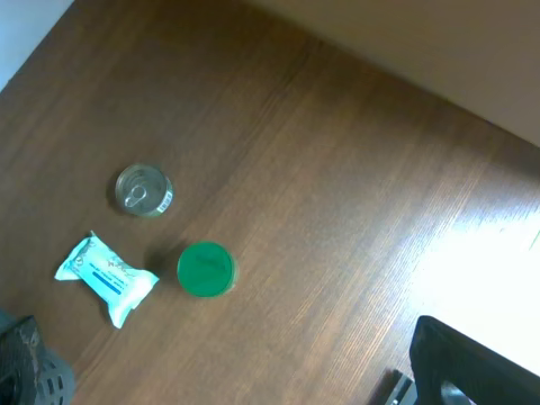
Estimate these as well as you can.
Question: Depth to the packet, please. Answer in a sentence.
Answer: Its depth is about 48.3 cm.

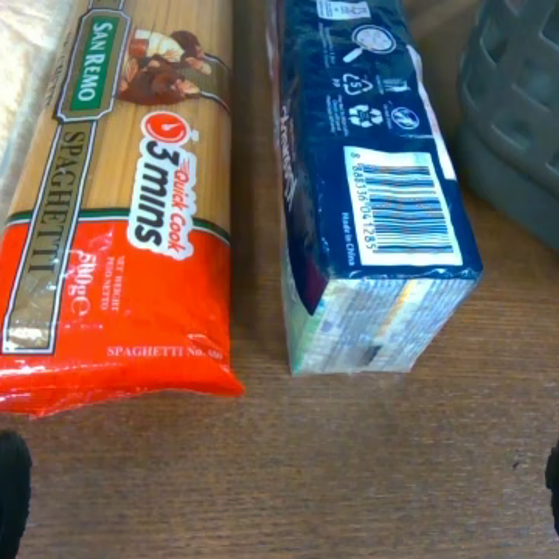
Question: Depth to the package @ (382, 258), please. Answer in a sentence.
Answer: Its depth is about 14.4 cm.

